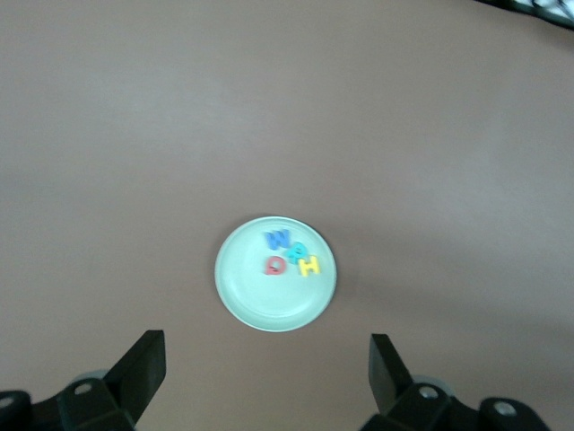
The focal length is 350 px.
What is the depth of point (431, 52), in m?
0.557
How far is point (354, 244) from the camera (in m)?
0.600
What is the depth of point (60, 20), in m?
0.549
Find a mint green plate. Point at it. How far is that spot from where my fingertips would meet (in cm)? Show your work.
Where the fingertips would meet: pixel (267, 350), depth: about 16.4 cm
Mint green plate: pixel (280, 294), depth: about 60.7 cm
Ahead = object depth - fingertip depth = 60.7 - 16.4 = 44.3 cm
Right of the fingertips: about -0.6 cm
Down from the fingertips: about 6.8 cm
Total distance = sqrt(ahead^2 + right^2 + down^2) = sqrt(44.3^2 + (-0.6)^2 + 6.8^2) = 44.8 cm
